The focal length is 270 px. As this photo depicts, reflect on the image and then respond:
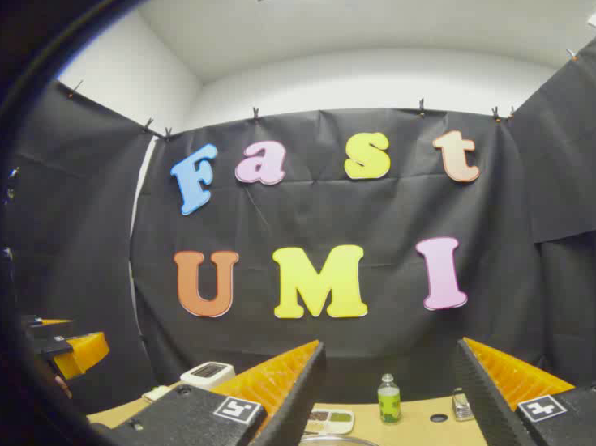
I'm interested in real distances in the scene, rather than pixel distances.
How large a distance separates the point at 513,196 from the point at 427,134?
0.530 m

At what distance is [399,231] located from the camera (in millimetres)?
965

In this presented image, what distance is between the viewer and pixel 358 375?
0.832m

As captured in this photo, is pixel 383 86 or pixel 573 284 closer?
pixel 573 284

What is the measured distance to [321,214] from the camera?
1080mm

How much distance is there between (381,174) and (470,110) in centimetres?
73.1

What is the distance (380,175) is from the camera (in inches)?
42.18

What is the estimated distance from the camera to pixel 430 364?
0.765 meters

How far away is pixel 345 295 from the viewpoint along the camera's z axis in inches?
37.39

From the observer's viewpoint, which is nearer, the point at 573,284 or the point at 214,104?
the point at 573,284

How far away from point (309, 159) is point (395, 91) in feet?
3.370

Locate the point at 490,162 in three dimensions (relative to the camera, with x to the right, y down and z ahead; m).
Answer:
(0.824, -0.337, 0.901)

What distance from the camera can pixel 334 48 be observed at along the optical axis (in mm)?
1939

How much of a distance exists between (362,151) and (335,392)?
1.182 metres

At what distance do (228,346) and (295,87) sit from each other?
1.911 m

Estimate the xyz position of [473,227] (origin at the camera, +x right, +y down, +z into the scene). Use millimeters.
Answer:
(674, 12, 852)

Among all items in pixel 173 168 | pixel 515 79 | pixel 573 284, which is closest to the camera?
pixel 573 284

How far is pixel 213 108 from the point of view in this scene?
193.3 cm

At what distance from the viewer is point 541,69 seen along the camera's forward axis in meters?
1.346

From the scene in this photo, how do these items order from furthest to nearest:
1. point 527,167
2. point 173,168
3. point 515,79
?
1. point 515,79
2. point 173,168
3. point 527,167

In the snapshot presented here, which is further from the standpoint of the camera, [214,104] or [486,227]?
[214,104]

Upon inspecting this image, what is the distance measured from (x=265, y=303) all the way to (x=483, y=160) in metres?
1.187

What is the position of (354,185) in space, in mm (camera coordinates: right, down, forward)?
(236, -182, 1087)
